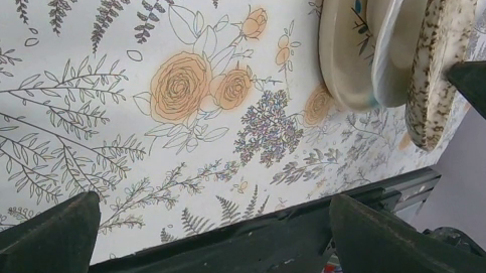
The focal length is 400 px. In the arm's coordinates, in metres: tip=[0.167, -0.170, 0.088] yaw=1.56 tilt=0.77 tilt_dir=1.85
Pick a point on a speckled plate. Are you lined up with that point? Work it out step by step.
Speckled plate: at (448, 24)
Spot straight below the gripper: (112, 120)
Gap right in the image ~ 0.249 m
Gap up in the image ~ 0.000 m
Image right, in the arm's axes = (cos(yaw), sin(yaw)) = (cos(1.56), sin(1.56)) = (0.011, 1.000)
Image up, in the arm's axes = (-sin(yaw), cos(yaw)) = (-1.000, 0.011)
Move = gap right * image right + gap up * image up = 0.249 * (0.011, 1.000) + 0.000 * (-1.000, 0.011) = (0.003, 0.249) m
Target = tip + move = (0.167, -0.170) + (0.003, 0.249) = (0.170, 0.079) m
Distance to move = sqrt(0.003**2 + 0.249**2) = 0.249 m
Lined up (within 0.02 m)? 0.249 >= 0.02, so no
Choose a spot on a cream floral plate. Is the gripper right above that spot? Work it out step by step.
Cream floral plate: at (347, 44)
Spot straight below the gripper: (112, 120)
Gap right in the image ~ 0.178 m
Gap up in the image ~ -0.008 m, after correcting for the viewing angle (in raw pixels, the point is above the landing spot)
Image right, in the arm's axes = (cos(yaw), sin(yaw)) = (cos(1.56), sin(1.56)) = (0.011, 1.000)
Image up, in the arm's axes = (-sin(yaw), cos(yaw)) = (-1.000, 0.011)
Move = gap right * image right + gap up * image up = 0.178 * (0.011, 1.000) + (-0.008) * (-1.000, 0.011) = (0.010, 0.178) m
Target = tip + move = (0.167, -0.170) + (0.010, 0.178) = (0.177, 0.008) m
Distance to move = sqrt(0.010**2 + 0.178**2) = 0.178 m
Lined up (within 0.02 m)? 0.178 >= 0.02, so no
